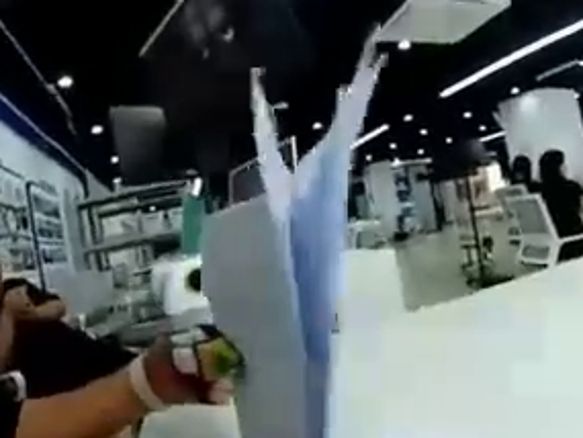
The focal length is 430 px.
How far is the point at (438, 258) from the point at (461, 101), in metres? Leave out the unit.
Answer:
2.119
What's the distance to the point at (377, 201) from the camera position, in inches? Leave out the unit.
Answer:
212.7
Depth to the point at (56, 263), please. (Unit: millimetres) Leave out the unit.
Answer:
3740
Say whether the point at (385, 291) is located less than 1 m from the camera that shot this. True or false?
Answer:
False
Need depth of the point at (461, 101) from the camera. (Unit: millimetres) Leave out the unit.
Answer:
5261
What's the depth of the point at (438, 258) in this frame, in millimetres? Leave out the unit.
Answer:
5128
